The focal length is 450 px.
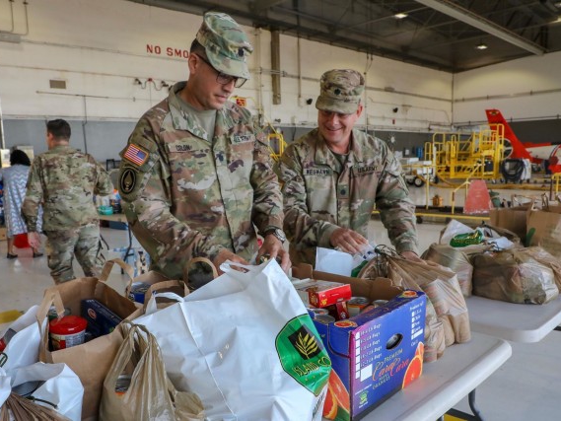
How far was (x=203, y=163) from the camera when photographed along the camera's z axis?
1691 millimetres

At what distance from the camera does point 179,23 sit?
1114cm

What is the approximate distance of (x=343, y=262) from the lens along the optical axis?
5.06 ft

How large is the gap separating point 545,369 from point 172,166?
2.62 meters

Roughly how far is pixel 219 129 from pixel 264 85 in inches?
467

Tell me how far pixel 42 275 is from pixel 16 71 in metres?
5.18

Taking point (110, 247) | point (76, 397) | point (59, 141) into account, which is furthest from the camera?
point (110, 247)

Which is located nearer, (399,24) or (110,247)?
(110,247)

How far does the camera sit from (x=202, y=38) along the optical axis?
4.97 ft

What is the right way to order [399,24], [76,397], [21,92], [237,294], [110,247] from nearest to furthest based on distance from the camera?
[76,397] → [237,294] → [110,247] → [21,92] → [399,24]

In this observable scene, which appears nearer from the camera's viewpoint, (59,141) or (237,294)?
(237,294)

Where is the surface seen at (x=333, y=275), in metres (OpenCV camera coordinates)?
(0.16, 0.19, 1.32)

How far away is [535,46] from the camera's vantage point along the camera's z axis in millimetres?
16806

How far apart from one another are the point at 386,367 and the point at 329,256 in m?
0.60

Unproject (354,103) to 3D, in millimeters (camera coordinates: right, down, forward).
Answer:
(335, -487, 2033)

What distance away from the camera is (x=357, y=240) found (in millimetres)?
1714

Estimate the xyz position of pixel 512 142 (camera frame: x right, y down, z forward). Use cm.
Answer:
(755, -222, 1456)

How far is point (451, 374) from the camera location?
3.60 feet

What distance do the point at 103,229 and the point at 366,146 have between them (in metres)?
7.75

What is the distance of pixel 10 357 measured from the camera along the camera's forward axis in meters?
0.84

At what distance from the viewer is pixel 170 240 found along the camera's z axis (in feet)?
4.90

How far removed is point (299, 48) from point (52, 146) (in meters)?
11.2

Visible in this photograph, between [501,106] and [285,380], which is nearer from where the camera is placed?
[285,380]
